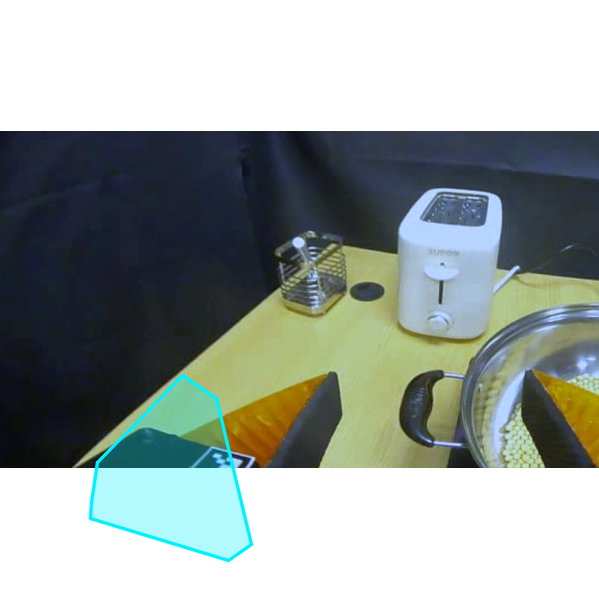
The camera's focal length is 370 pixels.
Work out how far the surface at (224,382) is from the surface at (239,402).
~3.7 cm
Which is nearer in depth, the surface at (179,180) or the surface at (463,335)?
The surface at (463,335) is closest.
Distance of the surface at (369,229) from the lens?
The depth is 71.6 cm.
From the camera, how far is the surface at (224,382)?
That's 40.5 cm.
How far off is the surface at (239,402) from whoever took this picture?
37.8 cm or so.
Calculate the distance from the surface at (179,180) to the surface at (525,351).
Estimated: 66.4 cm.
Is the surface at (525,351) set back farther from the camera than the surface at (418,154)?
nope
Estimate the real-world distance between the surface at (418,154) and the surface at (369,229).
approx 20.3 cm
